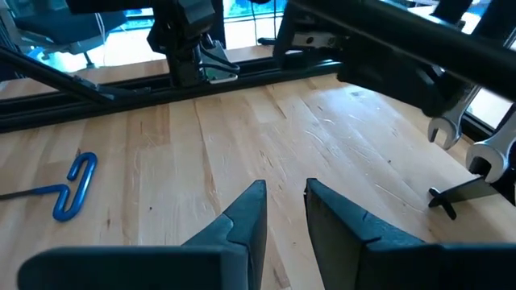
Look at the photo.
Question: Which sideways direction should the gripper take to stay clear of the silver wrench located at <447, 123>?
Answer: left

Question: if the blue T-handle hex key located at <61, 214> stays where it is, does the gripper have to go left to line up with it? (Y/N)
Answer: Y

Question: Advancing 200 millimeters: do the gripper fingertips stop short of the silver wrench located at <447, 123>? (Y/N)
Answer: N

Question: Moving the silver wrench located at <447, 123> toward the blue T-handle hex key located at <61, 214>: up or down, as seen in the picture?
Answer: down

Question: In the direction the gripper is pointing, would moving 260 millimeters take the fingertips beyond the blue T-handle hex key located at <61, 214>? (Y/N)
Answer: Y

